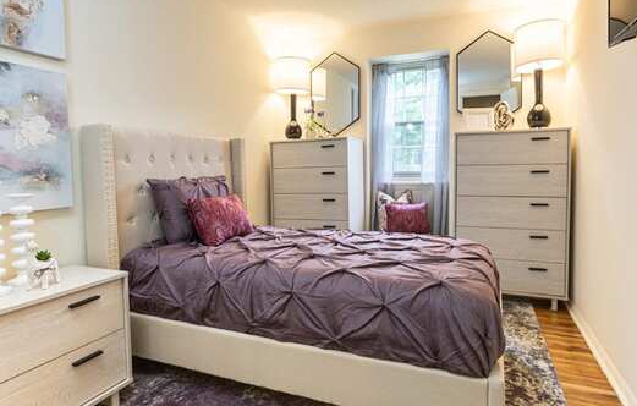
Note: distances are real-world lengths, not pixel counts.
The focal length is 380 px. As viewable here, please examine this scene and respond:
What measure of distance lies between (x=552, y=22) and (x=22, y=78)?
3.20m

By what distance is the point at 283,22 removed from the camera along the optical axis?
11.1 feet

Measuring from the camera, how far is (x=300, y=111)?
12.9 feet

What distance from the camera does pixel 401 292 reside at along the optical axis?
1430 millimetres

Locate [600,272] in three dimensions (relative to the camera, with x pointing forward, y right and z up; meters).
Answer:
(2.00, 1.55, -0.38)

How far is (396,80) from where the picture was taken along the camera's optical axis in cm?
359

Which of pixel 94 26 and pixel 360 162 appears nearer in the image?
pixel 94 26

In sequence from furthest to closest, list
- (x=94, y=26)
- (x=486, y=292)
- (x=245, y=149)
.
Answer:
(x=245, y=149) > (x=94, y=26) > (x=486, y=292)

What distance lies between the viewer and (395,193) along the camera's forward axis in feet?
11.8

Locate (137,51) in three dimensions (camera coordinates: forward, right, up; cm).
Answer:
(234, -109, 92)

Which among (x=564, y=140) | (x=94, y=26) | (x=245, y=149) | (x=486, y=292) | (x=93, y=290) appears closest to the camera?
(x=486, y=292)

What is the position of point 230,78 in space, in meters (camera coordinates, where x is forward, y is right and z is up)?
(3.17, -0.73, 1.04)

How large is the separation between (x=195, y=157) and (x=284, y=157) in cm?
98

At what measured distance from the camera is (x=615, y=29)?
150cm

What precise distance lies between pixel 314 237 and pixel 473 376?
4.01 feet

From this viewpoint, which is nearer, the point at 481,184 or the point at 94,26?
the point at 94,26

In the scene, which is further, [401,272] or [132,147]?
[132,147]

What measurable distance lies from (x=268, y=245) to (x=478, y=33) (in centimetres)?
259

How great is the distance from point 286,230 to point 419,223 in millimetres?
1340

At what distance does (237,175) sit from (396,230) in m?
1.46

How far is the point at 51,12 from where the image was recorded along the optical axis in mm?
1870

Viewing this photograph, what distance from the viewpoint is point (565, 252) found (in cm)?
259

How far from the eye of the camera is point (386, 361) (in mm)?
1434
